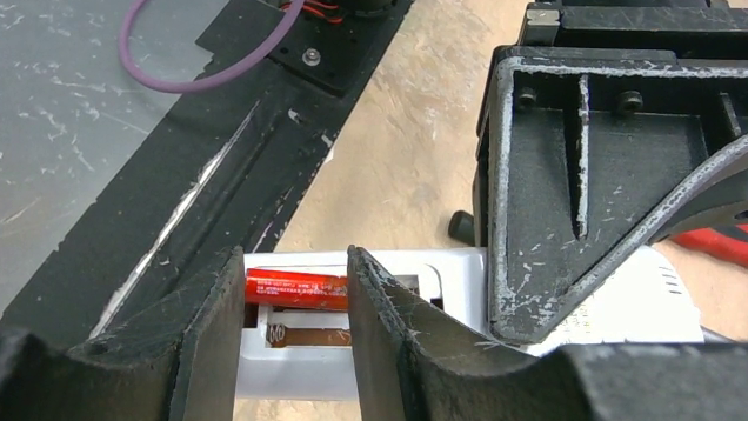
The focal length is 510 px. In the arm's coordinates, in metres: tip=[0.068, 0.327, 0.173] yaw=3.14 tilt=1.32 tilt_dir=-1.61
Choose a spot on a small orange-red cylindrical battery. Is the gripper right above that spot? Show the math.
Small orange-red cylindrical battery: pixel (278, 288)
Where the gripper would land: (296, 259)
Offset right in the picture: about -0.007 m
Offset up in the picture: about -0.012 m
Picture right, in the arm's axes = (cos(yaw), sin(yaw)) = (cos(3.14), sin(3.14)) = (-1.000, 0.002)
Picture up, in the arm's axes = (-sin(yaw), cos(yaw)) = (-0.002, -1.000)
Move = offset right * picture right + offset up * picture up = -0.007 * (-1.000, 0.002) + (-0.012) * (-0.002, -1.000) = (0.007, 0.012) m
New position = tip + move = (0.068, 0.327) + (0.007, 0.012) = (0.075, 0.339) m
Length of the move = sqrt(0.007^2 + 0.012^2) = 0.014 m
Lined up (within 0.02 m)? 0.014 < 0.02, so yes
